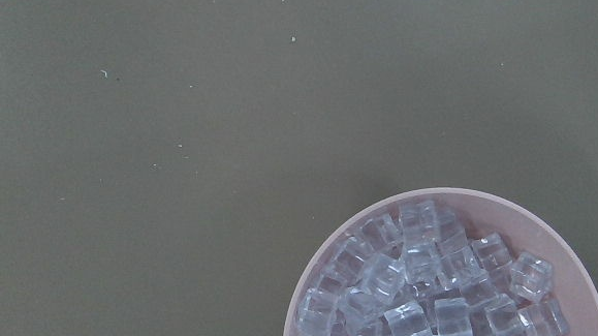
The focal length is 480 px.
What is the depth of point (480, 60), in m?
0.404
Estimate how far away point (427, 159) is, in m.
0.394
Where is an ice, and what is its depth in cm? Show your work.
Location: (531, 284)
Edge pixels: (522, 296), (540, 258)
Size in pixels = √((540 - 522)² + (296 - 258)²) = 42 px
True size ≈ 2.9 cm
Depth = focal length · true size / size in pixels = 480 · 2.9 / 42 = 33.1 cm
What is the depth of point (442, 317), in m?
0.321
